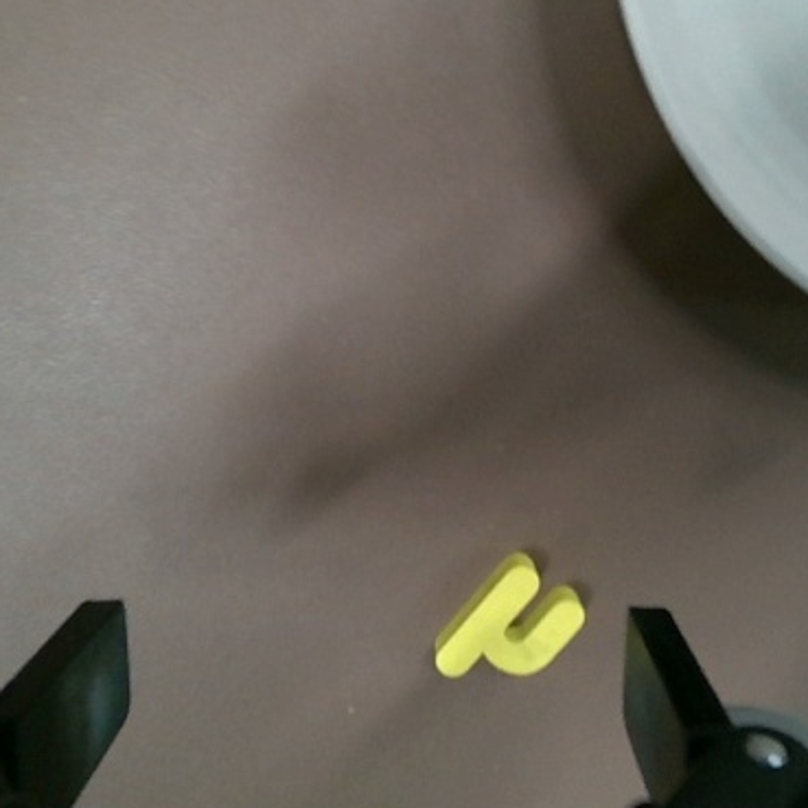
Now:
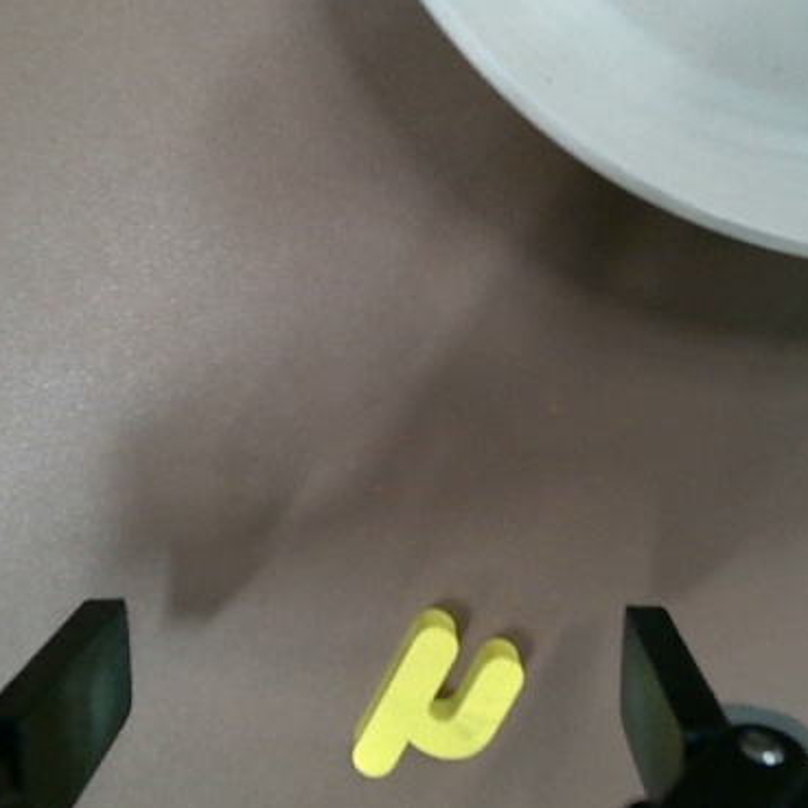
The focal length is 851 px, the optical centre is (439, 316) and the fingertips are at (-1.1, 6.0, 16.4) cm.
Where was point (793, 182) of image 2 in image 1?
out of view
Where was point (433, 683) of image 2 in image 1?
[512, 611]
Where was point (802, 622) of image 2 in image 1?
[805, 622]
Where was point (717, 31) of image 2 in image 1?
out of view
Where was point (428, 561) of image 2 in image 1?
[518, 513]
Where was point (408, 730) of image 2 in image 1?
[484, 644]
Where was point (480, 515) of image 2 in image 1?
[572, 485]
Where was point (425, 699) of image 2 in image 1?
[504, 623]
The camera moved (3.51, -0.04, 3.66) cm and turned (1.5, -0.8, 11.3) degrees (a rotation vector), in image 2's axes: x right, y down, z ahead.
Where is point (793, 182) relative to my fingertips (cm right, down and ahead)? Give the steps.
In image 1: out of view, so can't triangulate
Depth by eye ≈ 14.4 cm
Right of the camera = (x - centre x) · depth / focal length = (793 - 439) · 14.4 / 851 = 6.0 cm
Down from the camera = (y - centre y) · depth / focal length = (182 - 316) · 14.4 / 851 = -2.3 cm
From the fingertips = (right, down, depth) - fingertips = (6.0, -2.3, 14.4) - (-1.1, 6.0, 16.4) = (7.1, -8.3, -2.0) cm
Between the fingers? no
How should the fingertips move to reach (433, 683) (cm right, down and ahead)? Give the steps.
In image 1: (512, 611)
Lens distortion: small
Corrected for the turn = (512, 611) rotated by (-1.5, 0.8, -11.3) degrees = (584, 615)
Disparity in x = 584 - 433 = 151 px
Pixels from centre = 584 - 439 = 145 px
Depth = (focal length · move right - pixels from centre · move ahead) / disparity = (851 · 3.51 - 145 · 3.66) / 151 = (2987.01 - 530.7) / 151 = 2456.31 / 151 = 16.3 cm
Right of the camera = (x - centre x) · depth / focal length = (433 - 439) · 16.3 / 851 = -0.1 cm
Down from the camera = (y - centre y) · depth / focal length = (683 - 316) · 16.3 / 851 = 7.0 cm
From the fingertips = (right, down, depth) - fingertips = (-0.1, 7.0, 16.3) - (-1.1, 6.0, 16.4) = (1.0, 1.0, -0.1) cm
Between the fingers? maybe
